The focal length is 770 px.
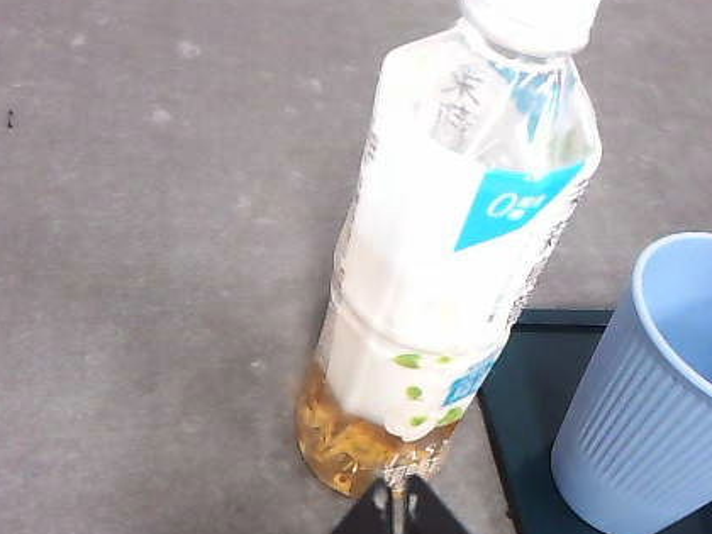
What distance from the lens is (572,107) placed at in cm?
18.9

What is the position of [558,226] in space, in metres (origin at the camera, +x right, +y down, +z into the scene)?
(0.055, -0.011, 0.208)

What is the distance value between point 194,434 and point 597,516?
0.542 feet

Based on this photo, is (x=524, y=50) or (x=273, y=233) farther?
(x=273, y=233)

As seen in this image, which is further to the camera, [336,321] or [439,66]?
[336,321]

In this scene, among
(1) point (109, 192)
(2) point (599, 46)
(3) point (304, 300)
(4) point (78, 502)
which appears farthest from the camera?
(2) point (599, 46)

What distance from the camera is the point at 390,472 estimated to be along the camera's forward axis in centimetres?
28.1

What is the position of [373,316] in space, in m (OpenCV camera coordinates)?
(0.005, 0.014, 0.216)

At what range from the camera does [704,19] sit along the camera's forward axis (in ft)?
2.143

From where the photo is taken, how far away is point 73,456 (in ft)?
0.976

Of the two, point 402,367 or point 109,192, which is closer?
point 402,367

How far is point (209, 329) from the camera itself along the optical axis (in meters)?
0.349

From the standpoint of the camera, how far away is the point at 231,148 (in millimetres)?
437

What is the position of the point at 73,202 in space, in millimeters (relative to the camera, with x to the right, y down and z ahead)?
(-137, -31, 388)

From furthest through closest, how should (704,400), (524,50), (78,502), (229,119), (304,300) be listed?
(229,119) > (304,300) > (78,502) > (704,400) > (524,50)

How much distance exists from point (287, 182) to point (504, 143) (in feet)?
0.839

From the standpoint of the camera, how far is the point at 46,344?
12.97 inches

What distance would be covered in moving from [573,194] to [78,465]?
21.1 centimetres

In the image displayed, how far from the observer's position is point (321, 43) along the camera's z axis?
52.7 centimetres

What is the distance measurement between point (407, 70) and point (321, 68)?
1.110ft

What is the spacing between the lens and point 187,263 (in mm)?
374

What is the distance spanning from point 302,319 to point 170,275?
65 millimetres

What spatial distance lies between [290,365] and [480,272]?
0.520ft
